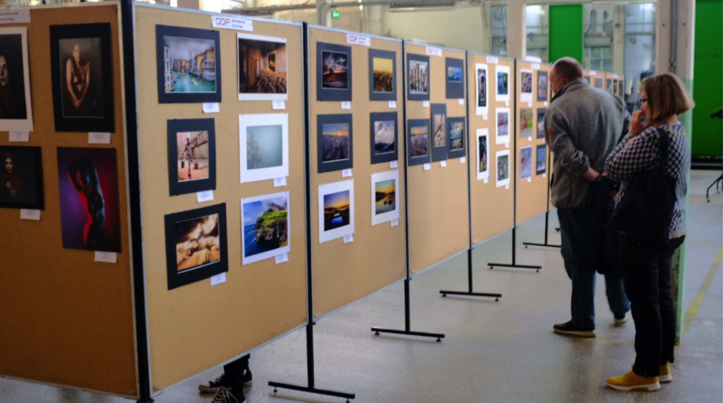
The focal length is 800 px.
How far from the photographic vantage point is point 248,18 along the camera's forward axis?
340 cm

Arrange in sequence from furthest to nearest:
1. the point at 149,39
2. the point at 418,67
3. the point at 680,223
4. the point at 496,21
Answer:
the point at 496,21 → the point at 418,67 → the point at 680,223 → the point at 149,39

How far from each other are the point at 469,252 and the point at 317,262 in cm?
242

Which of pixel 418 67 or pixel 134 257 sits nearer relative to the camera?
pixel 134 257

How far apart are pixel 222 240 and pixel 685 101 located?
8.06 ft

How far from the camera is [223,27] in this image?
3.29 m

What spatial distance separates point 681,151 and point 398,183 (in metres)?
1.67

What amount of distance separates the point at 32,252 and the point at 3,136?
18.4 inches

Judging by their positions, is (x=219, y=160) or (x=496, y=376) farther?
(x=496, y=376)

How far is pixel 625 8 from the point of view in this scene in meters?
20.0

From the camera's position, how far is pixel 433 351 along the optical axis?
5.08 metres

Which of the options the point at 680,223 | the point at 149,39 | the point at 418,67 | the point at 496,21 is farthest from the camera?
the point at 496,21

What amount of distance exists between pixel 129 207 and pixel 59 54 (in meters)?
0.61

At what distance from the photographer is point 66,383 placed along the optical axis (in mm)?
3135

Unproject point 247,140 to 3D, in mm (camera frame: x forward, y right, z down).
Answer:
(3504, -501, -267)

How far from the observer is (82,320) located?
3.05 metres

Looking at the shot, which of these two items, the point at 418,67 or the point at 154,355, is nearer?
the point at 154,355

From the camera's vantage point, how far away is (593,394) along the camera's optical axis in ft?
14.1

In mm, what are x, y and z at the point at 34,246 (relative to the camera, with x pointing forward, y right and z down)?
(3107, -1272, 175)

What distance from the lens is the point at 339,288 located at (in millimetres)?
4391

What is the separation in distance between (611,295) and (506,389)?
62.8 inches

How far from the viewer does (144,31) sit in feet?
9.39

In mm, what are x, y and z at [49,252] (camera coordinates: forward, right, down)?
(3072, -1203, 196)
